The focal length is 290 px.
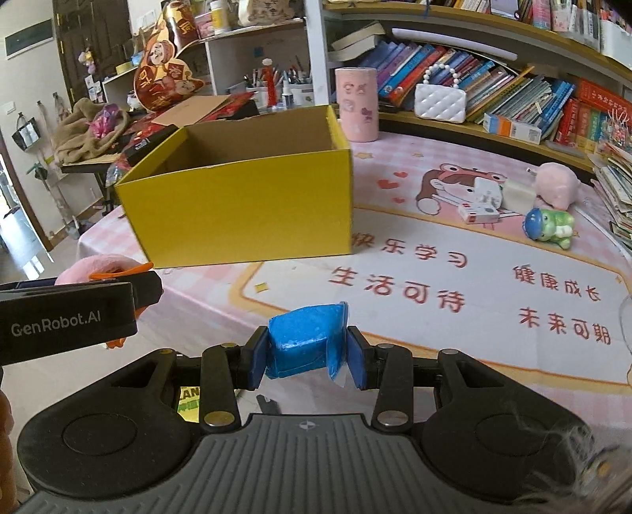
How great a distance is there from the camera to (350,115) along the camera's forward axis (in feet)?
1.843

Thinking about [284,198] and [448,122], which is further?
[448,122]

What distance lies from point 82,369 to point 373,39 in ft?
5.432

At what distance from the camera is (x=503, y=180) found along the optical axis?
17.46 inches

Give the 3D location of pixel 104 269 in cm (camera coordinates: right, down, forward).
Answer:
(-11.6, 0.3, 14.0)

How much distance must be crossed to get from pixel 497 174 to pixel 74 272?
2.045 ft

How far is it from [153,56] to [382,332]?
1.076 metres

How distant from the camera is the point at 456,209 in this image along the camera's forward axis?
1.230 ft

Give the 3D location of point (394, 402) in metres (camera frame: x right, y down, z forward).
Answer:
(0.021, 0.033, 0.063)

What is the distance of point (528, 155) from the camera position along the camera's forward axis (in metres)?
0.525

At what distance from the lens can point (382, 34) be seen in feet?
1.819

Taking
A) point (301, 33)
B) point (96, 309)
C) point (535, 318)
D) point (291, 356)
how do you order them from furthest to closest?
point (301, 33)
point (535, 318)
point (291, 356)
point (96, 309)

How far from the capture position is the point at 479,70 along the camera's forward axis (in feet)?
1.650

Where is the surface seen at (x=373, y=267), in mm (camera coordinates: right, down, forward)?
(70, 4, 302)

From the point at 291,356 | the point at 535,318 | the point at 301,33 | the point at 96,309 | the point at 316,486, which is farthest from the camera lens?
the point at 301,33

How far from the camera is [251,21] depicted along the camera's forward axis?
540 millimetres

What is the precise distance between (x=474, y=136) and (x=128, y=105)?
4.849ft

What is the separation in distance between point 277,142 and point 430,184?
253 mm

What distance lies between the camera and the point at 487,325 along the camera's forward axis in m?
0.231

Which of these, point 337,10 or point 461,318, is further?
point 337,10

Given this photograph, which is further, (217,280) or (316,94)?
(316,94)

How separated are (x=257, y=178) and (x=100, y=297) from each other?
19.0 cm

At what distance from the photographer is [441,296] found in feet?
0.866
